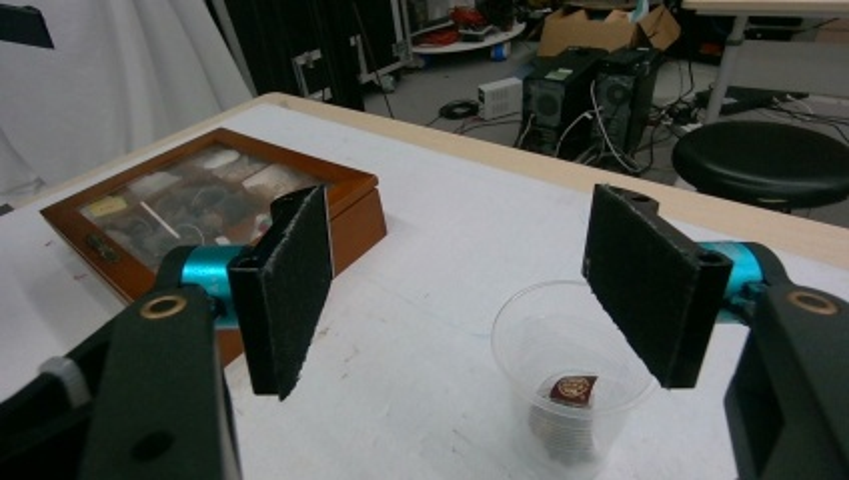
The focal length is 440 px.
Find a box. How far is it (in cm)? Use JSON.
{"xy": [573, 29], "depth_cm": 231.5}
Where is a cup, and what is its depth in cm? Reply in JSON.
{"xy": [573, 369], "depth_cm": 23.7}
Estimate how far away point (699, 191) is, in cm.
87.1
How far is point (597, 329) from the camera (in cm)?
21.3
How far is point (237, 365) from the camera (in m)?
0.31
